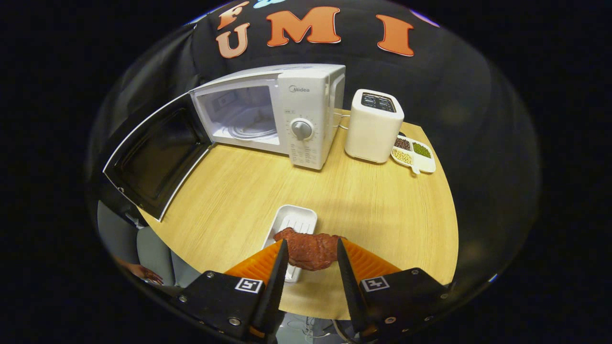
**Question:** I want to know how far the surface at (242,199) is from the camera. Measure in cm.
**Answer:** 34.2 centimeters

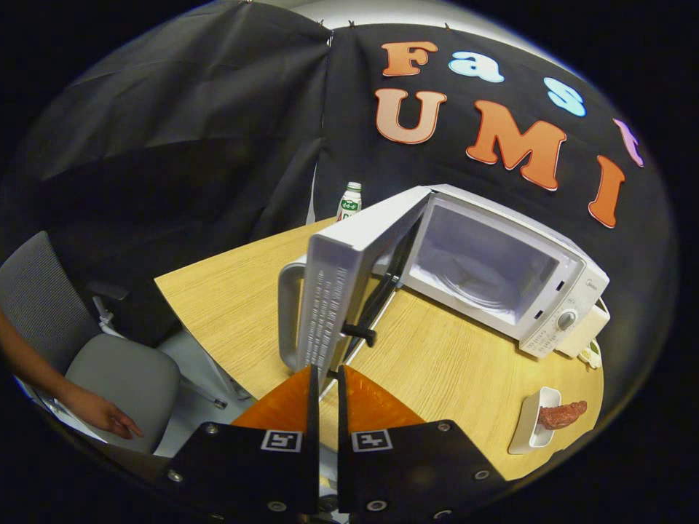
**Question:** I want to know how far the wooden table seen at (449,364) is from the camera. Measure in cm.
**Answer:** 34.4 centimeters

